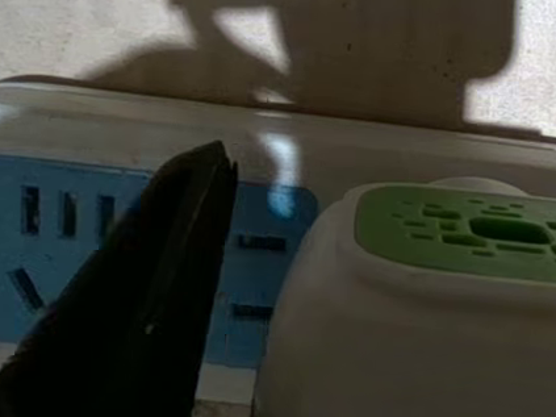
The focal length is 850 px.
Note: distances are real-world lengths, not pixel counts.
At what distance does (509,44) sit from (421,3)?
19 mm

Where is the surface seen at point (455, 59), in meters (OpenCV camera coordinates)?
(0.035, -0.029, 0.164)

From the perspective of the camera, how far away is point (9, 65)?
0.175 m

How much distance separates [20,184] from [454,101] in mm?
83

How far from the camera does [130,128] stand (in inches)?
6.29

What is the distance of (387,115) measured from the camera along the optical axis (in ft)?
0.552

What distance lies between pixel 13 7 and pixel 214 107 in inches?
1.69

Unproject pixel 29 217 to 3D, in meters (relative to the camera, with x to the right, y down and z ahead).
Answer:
(-0.045, 0.002, 0.167)

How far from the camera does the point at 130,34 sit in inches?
6.72

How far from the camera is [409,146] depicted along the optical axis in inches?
6.02

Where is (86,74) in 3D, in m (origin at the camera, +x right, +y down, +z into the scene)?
(-0.037, -0.026, 0.173)

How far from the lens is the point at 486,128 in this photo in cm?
16.4

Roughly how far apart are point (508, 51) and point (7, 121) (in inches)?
3.73

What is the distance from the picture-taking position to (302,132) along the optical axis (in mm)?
157

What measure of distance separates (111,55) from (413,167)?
0.064m

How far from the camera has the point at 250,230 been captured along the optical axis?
0.156 metres

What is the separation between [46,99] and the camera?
16.8 cm
